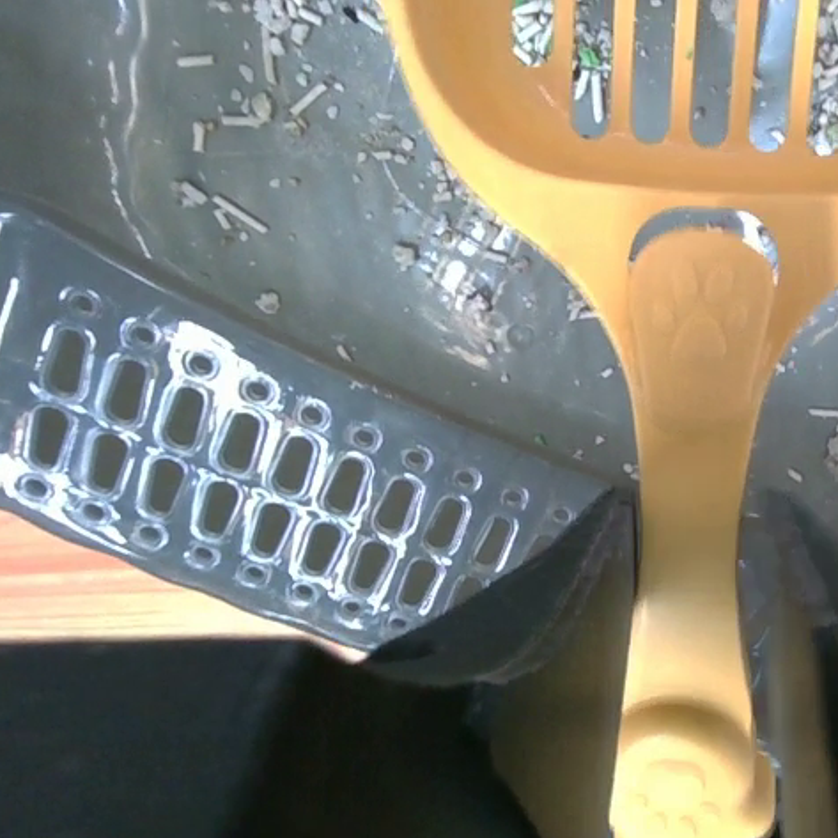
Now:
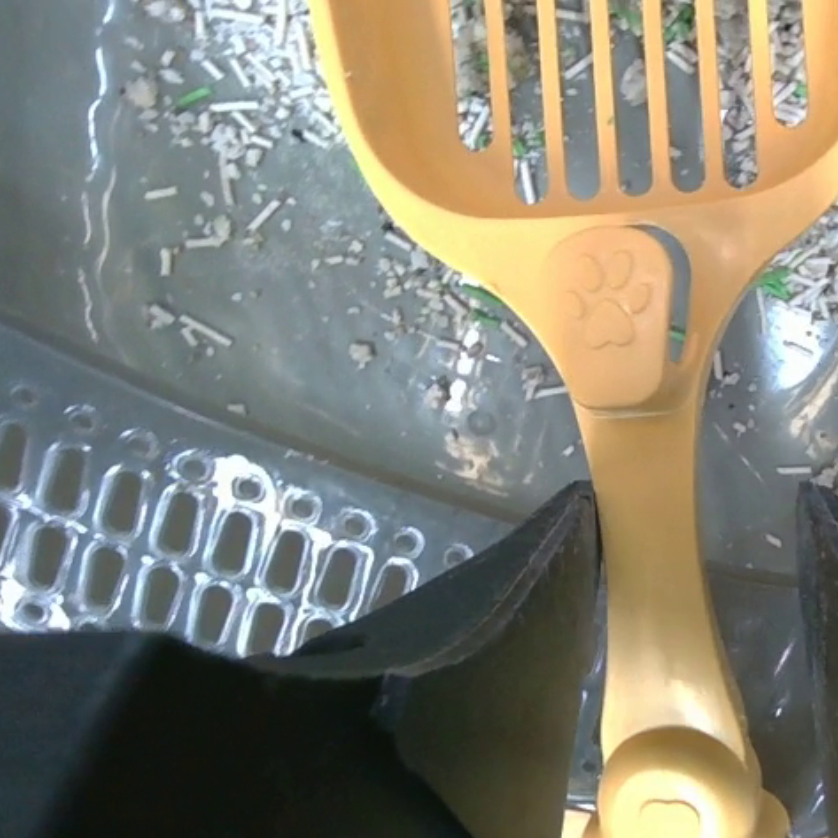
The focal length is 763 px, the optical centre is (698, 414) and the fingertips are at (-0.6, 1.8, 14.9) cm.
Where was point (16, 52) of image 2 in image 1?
out of view
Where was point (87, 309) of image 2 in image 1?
[113, 179]
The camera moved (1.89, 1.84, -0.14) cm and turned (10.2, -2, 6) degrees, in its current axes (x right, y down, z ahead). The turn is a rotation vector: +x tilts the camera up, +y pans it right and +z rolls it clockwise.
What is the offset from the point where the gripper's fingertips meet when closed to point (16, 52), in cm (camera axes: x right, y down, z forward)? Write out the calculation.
In image 1: out of view, so can't triangulate
Depth by eye ≈ 16.2 cm
Right of the camera ≈ -14.6 cm
Down from the camera ≈ -7.8 cm
Offset = (right, down, depth) − fingertips = (-14.6, -7.8, 16.2) − (-0.6, 1.8, 14.9) = (-14.0, -9.6, 1.3) cm
Between the fingers? no
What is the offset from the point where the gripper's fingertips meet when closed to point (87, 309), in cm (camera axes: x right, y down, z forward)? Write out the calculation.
In image 1: (113, 179)
Lens distortion: small
Without the rotation = (113, 179) rotated by (-10.2, 2, -6) degrees = (158, 382)
Shift in y = 382 − 309 = 73 px
Pixels from centre = 382 − 414 = -32 px
Depth = (focal length × move down − pixels from centre × move ahead) / shift = (763 × 1.84 − (-32) × (-0.14)) / 73 = (1403.92 − 4.48) / 73 = 1399.44 / 73 = 19.2 cm
Right of the camera ≈ -15.6 cm
Down from the camera ≈ -2.7 cm
Offset = (right, down, depth) − fingertips = (-15.6, -2.7, 19.2) − (-0.6, 1.8, 14.9) = (-15.0, -4.5, 4.3) cm
Between the fingers? no
